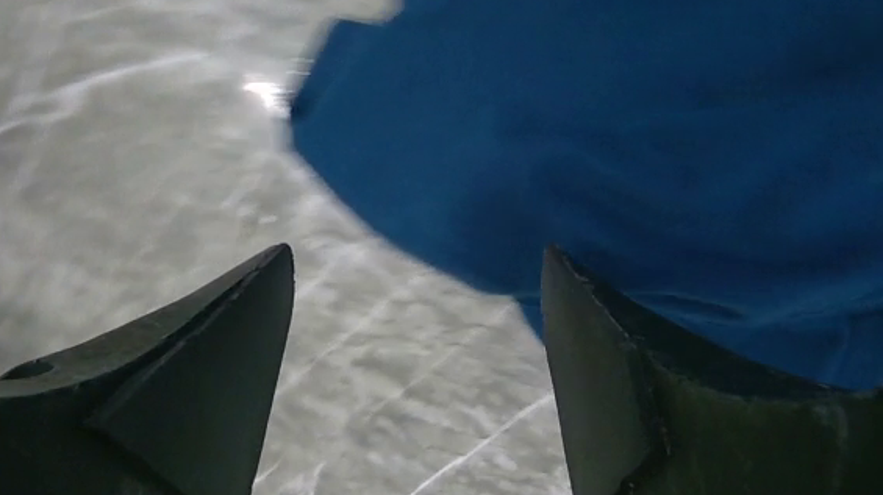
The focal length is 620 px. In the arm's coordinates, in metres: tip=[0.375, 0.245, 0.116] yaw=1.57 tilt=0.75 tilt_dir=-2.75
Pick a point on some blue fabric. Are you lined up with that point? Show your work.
Blue fabric: pixel (647, 64)
Going straight down, the gripper lands at: (468, 219)
Error right in the picture ≈ 0.050 m
Error up in the picture ≈ 0.048 m
Picture right, in the arm's axes = (cos(yaw), sin(yaw)) = (cos(1.57), sin(1.57)) = (0.001, 1.000)
Picture up, in the arm's axes = (-sin(yaw), cos(yaw)) = (-1.000, 0.001)
Move = error right × picture right + error up × picture up = 0.050 × (0.001, 1.000) + 0.048 × (-1.000, 0.001) = (-0.048, 0.050) m
Goal = tip + move = (0.375, 0.245) + (-0.048, 0.050) = (0.327, 0.295) m
Length of the move = √((-0.048)² + 0.050²) = 0.069 m
Lined up (within 0.02 m)? 0.069 ≥ 0.02, so no
